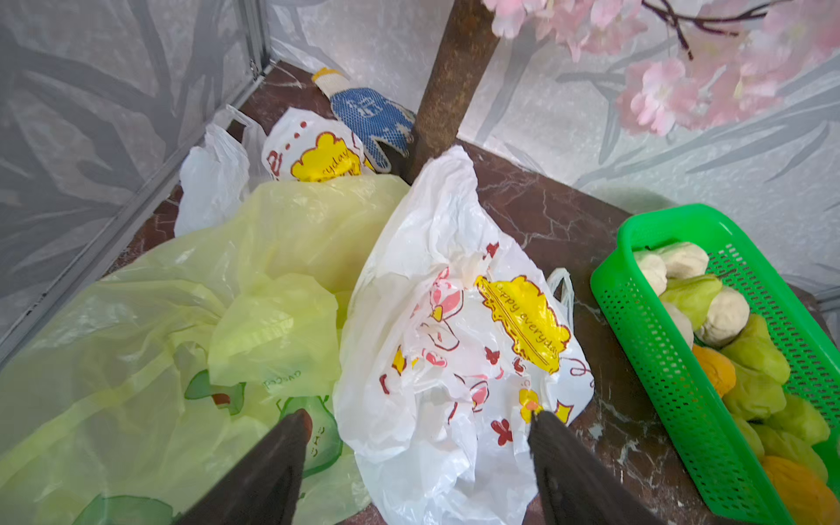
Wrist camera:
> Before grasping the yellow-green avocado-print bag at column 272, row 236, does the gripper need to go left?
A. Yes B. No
A.
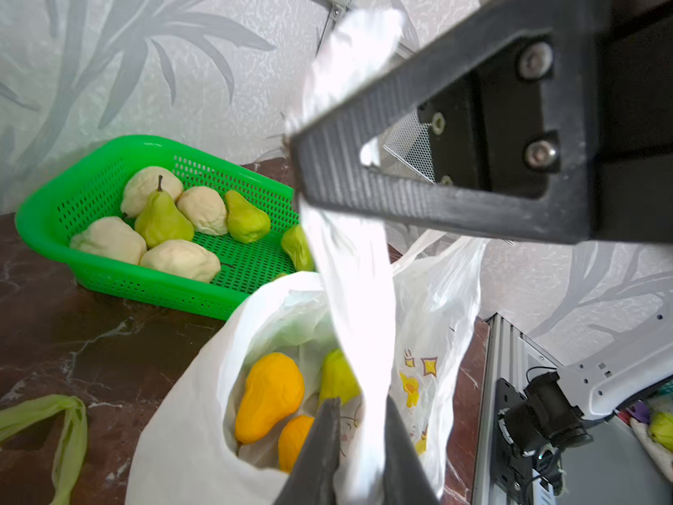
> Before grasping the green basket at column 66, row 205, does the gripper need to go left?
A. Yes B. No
A.
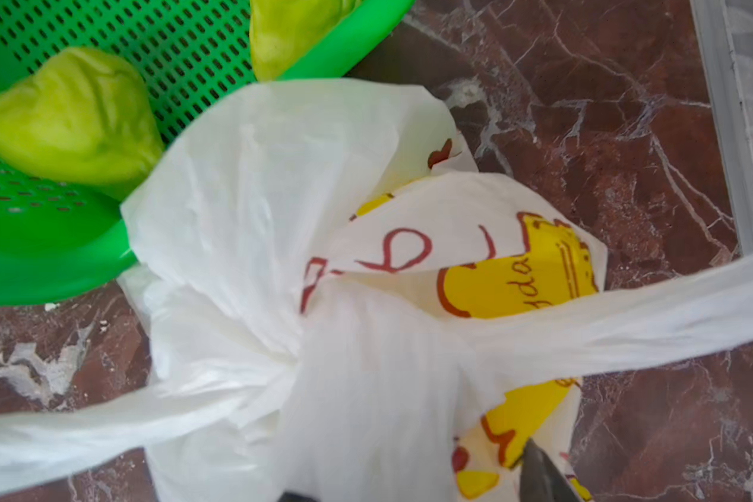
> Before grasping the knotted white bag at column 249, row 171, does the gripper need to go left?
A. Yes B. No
A.
